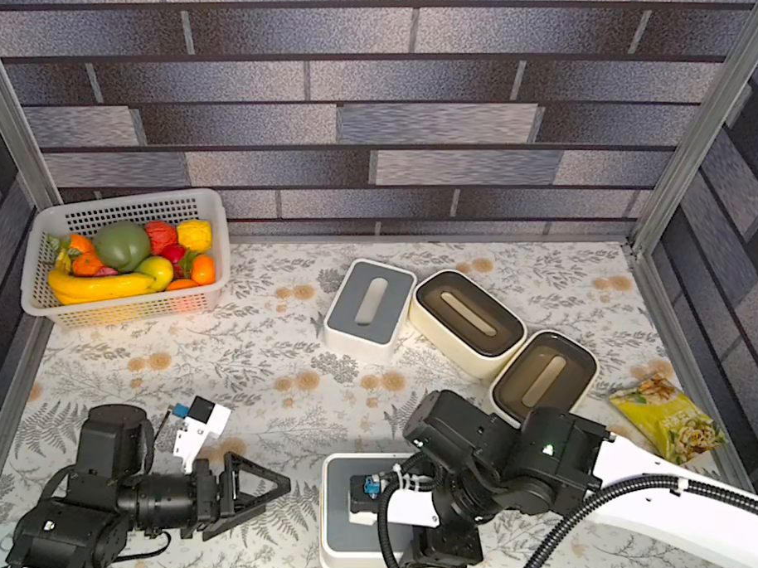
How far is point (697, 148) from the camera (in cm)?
107.7
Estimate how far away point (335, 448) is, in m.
0.950
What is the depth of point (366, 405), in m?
1.000
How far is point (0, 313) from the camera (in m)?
1.029
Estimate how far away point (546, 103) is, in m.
1.051
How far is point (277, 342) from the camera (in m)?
1.078
